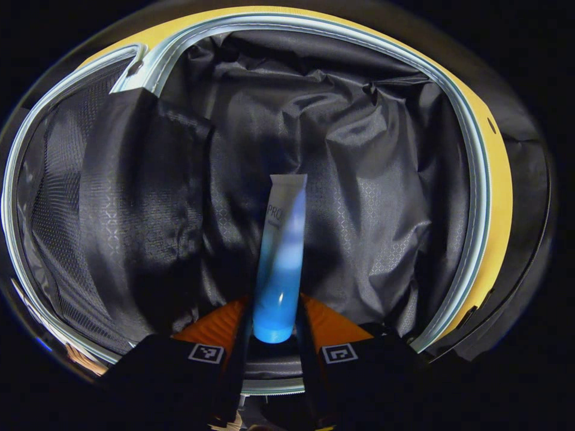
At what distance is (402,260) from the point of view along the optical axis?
14.3 cm

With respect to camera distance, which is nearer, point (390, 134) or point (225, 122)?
point (225, 122)

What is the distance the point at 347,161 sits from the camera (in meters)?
0.131

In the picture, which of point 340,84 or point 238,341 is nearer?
point 238,341

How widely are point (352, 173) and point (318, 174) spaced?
2.7 cm

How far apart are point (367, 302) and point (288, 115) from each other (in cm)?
18.6

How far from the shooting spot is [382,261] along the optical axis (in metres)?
0.143

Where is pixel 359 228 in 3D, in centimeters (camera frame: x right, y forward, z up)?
(5.5, 13.7, -1.1)

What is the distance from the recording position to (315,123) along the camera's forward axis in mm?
123

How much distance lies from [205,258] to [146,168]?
0.078 m

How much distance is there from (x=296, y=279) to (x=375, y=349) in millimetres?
67

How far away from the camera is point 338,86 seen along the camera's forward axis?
0.121m

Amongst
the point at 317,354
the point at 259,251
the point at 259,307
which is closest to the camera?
the point at 317,354

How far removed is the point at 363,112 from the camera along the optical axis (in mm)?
128

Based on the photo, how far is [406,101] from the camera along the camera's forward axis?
12.4 cm

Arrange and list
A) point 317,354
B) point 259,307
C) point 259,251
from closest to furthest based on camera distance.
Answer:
point 317,354
point 259,307
point 259,251

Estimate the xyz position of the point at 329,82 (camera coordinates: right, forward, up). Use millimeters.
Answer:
(37, 120, 127)

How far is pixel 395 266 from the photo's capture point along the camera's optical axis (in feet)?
0.473

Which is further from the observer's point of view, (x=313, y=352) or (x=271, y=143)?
(x=271, y=143)

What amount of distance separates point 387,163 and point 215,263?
0.158 metres

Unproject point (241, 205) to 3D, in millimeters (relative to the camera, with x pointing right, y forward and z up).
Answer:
(-30, 122, 8)

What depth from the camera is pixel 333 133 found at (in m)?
0.126

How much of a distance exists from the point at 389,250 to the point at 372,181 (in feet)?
0.218
